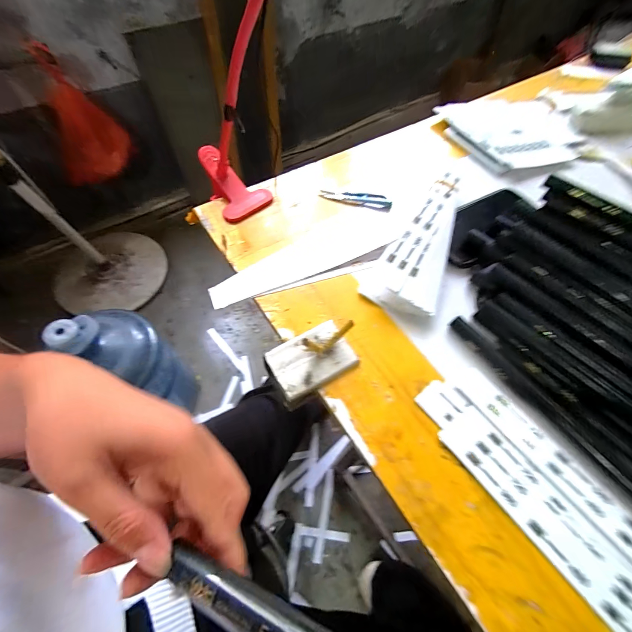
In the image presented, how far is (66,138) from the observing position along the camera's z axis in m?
1.033

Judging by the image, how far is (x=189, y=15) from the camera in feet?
3.313

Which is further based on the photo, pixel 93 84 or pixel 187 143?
pixel 187 143

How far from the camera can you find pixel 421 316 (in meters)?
0.340

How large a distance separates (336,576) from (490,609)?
2.343 ft

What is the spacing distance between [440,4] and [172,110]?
50.86 inches

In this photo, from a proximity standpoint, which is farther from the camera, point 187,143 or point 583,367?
point 187,143

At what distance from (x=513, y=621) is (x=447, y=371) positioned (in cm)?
18.9

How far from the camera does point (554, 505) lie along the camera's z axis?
0.264 meters

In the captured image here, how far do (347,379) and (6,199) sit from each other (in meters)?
1.411

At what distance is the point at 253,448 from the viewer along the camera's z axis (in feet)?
1.982

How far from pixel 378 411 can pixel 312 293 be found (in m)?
0.147

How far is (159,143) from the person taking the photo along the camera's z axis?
1.261m

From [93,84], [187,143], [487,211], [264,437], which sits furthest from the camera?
[187,143]

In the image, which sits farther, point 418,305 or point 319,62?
point 319,62

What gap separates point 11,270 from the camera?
3.717 feet

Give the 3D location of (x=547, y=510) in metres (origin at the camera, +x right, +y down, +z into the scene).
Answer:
(0.192, 0.161, 0.262)

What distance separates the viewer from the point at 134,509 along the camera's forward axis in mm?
150

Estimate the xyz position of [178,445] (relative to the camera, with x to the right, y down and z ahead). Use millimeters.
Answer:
(-70, 65, 159)

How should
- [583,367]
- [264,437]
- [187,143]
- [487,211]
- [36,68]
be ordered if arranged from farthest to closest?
[187,143], [36,68], [264,437], [487,211], [583,367]

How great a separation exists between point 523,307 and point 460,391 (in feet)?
0.363

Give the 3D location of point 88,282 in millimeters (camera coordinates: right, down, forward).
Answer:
(-803, -117, 1114)

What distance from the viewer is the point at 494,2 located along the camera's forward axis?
161.3 cm
